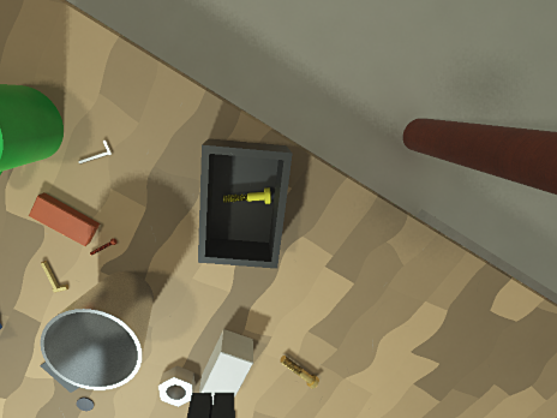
Measured from the camera, the farther of the spot at (378, 25) and the bin near (241, 219) is the spot at (378, 25).
The depth of the bolt near (250, 196) is 336 millimetres.
Between the block near (64, 219) and the spot at (509, 41), the one lying at greater depth is the spot at (509, 41).
Between the hex key near (97, 155) and the bolt near (250, 196), the distance is 149 millimetres.
